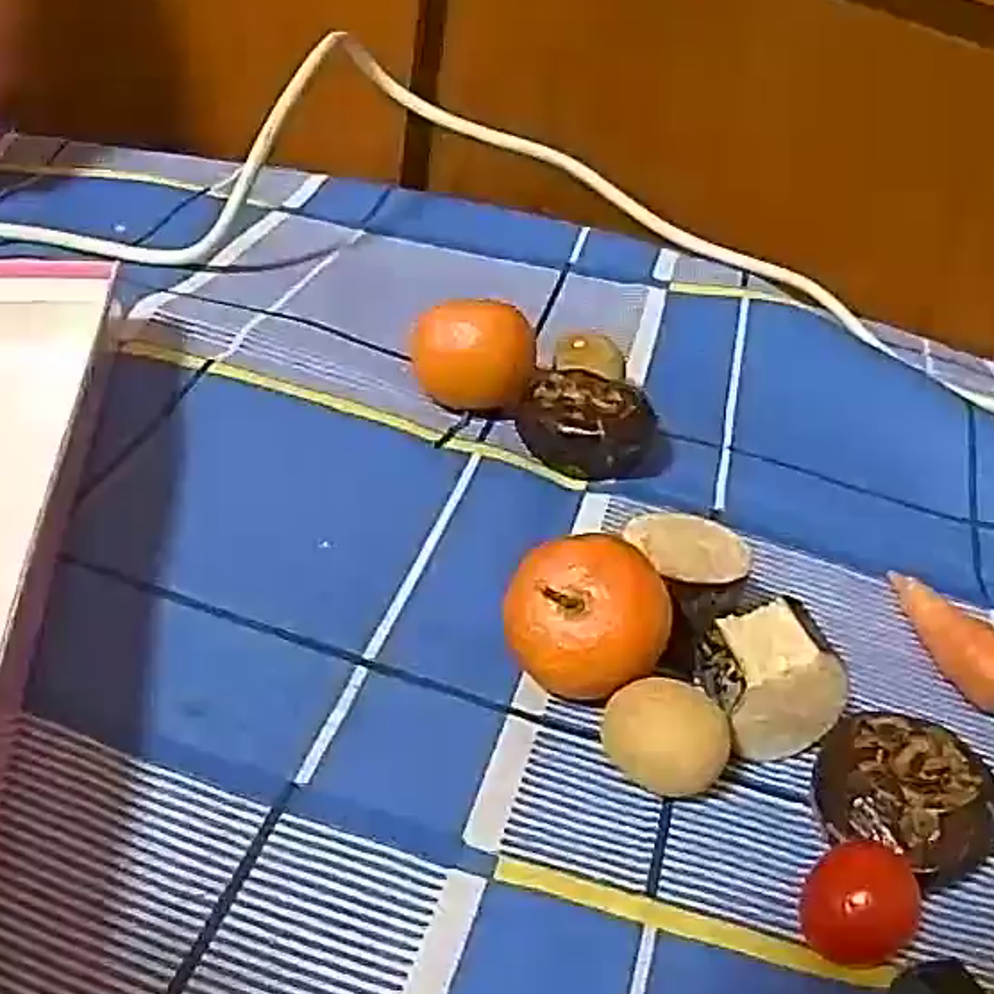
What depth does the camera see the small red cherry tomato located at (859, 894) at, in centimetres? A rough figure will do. 20 cm.
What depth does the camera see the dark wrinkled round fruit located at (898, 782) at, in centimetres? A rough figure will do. 23 cm.
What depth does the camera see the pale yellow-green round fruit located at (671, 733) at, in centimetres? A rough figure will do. 24 cm.
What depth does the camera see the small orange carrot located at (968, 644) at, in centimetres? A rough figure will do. 28 cm.
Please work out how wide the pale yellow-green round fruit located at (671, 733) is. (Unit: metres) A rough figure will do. 0.03 m.
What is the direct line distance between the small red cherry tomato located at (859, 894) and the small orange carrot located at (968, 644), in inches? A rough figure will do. 5 in.
